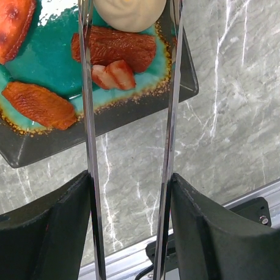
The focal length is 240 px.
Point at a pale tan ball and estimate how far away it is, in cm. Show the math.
Position in the image: (129, 12)
Edge pixels: (100, 16), (159, 16)
Apparent size = 159 - 100 = 59 px
Actual size ≈ 4.7 cm
Distance = focal length * actual size / apparent size = 240 * 4.7 / 59 = 19.1 cm
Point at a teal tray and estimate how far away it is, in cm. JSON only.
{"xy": [50, 144], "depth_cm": 24.4}
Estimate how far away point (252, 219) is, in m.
0.366
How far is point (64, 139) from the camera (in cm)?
24.4
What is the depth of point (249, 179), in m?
0.344
